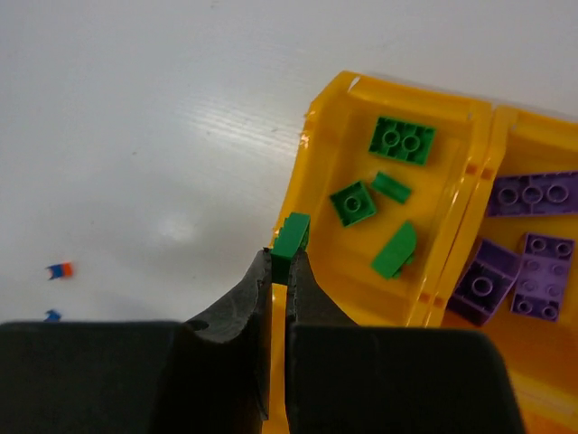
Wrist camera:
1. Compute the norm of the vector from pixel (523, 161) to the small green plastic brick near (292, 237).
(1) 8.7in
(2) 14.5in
(1)
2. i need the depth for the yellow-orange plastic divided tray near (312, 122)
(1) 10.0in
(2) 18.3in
(1)
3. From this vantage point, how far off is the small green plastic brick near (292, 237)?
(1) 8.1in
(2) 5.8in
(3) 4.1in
(2)
